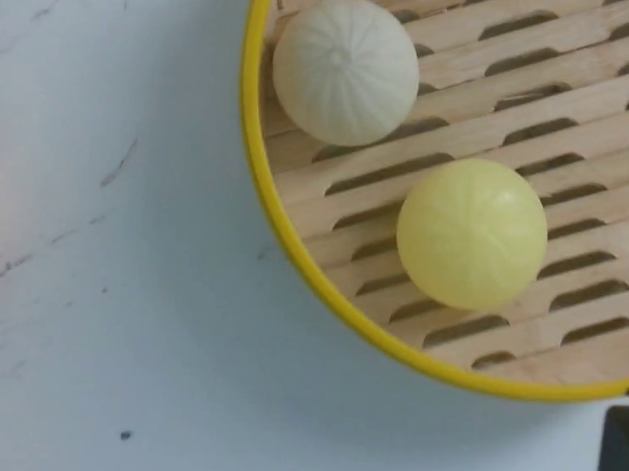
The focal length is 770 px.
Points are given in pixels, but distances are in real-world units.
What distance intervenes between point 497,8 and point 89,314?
207 millimetres

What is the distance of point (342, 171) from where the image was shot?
0.984 ft

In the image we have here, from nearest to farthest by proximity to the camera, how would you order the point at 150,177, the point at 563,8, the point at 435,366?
the point at 435,366 < the point at 563,8 < the point at 150,177

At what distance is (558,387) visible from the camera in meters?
0.263

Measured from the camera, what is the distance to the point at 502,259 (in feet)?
0.876

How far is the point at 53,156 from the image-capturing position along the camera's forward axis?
13.02 inches

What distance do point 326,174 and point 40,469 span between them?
0.577 ft

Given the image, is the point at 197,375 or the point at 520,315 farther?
the point at 197,375

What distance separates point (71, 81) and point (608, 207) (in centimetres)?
22.4

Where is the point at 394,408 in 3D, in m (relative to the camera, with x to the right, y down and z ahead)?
(0.034, 0.075, 0.328)

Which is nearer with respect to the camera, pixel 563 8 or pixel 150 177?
pixel 563 8

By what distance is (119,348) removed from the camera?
0.331 meters

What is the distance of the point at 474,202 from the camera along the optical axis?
0.863 ft

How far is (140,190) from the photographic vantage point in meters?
0.330

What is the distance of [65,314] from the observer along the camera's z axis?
332 mm

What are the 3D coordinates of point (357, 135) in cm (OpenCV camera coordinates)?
(1.6, -3.6, 27.5)

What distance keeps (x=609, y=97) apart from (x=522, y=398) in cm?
12.3

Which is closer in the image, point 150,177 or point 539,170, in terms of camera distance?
point 539,170

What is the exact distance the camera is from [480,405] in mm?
326

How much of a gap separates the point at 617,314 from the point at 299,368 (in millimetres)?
133

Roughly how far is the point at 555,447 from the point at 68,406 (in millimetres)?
210

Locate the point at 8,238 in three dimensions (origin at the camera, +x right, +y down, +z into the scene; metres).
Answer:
(-0.127, 0.002, 0.332)

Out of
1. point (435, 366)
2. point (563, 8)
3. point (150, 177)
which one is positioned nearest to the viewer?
point (435, 366)
